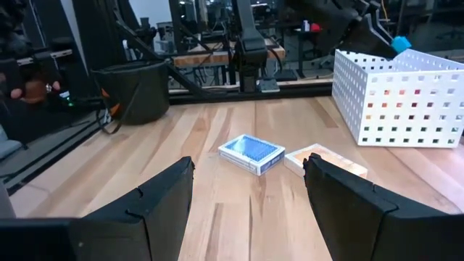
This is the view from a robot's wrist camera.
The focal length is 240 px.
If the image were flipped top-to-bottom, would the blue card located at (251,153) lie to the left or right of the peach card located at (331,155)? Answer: left
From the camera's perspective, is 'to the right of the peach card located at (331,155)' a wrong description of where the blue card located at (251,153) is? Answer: yes
